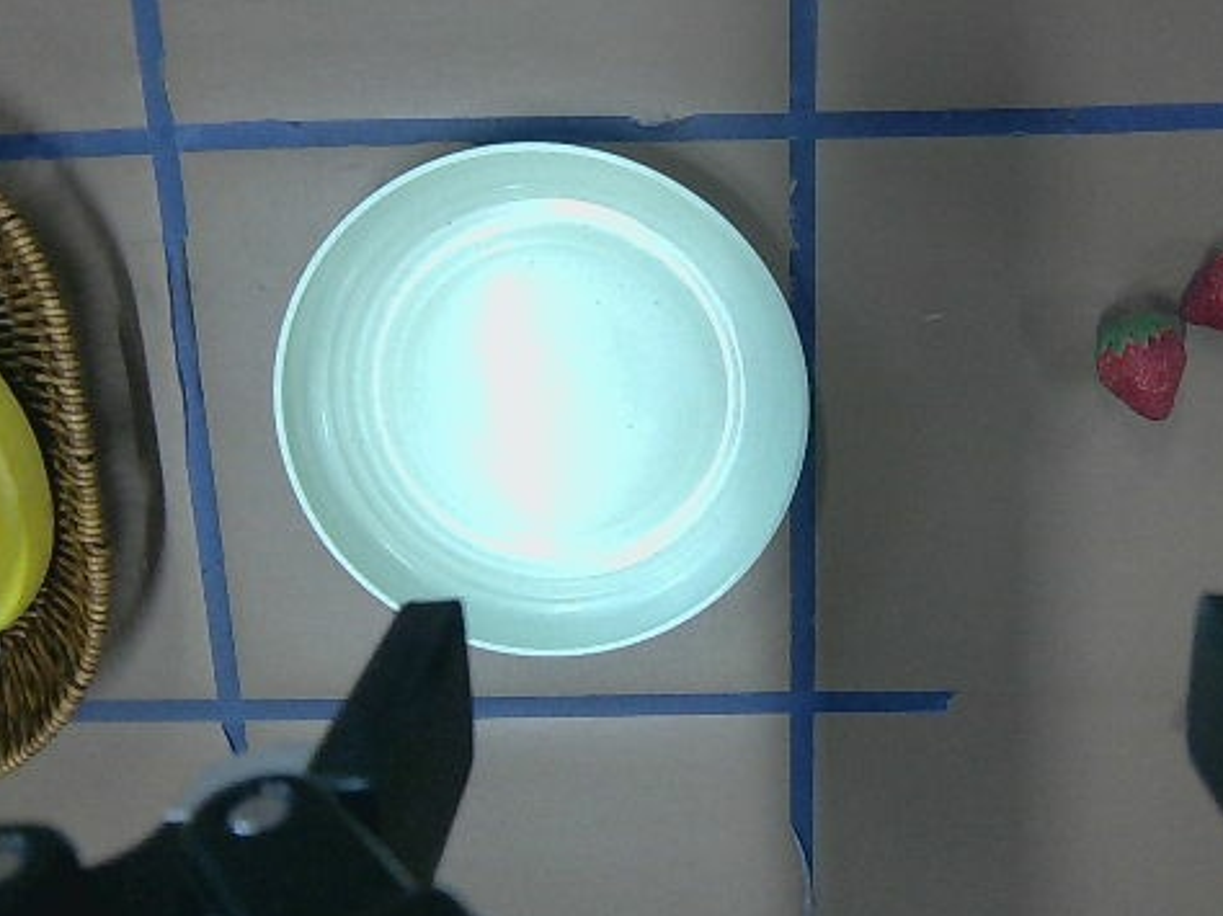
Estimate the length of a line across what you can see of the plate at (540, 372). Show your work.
True span ≈ 19.9 cm
Edges: (297, 285), (785, 508)
Apparent span = √((785 − 297)² + (508 − 285)²) = 537 px
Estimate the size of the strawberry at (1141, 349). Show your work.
True span ≈ 3.7 cm
Edges: (1141, 313), (1141, 414)
Apparent span = 414 − 313 = 101 px
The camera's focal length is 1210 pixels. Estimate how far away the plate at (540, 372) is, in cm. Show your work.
Distance from the camera = focal length × true span ÷ apparent span = 1210 × 19.9 ÷ 537 = 44.8 cm
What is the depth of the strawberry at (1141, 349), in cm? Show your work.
Distance from the camera = focal length × true span ÷ apparent span = 1210 × 3.7 ÷ 101 = 44.3 cm
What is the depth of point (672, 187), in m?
0.430
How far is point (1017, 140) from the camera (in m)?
0.450
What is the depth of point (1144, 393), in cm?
44.4
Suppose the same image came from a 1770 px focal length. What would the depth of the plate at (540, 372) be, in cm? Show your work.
Distance from the camera = focal length × true span ÷ apparent span = 1770 × 19.9 ÷ 537 = 65.6 cm
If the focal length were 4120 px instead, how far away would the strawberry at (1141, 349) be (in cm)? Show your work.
Distance from the camera = focal length × true span ÷ apparent span = 4120 × 3.7 ÷ 101 = 150.9 cm
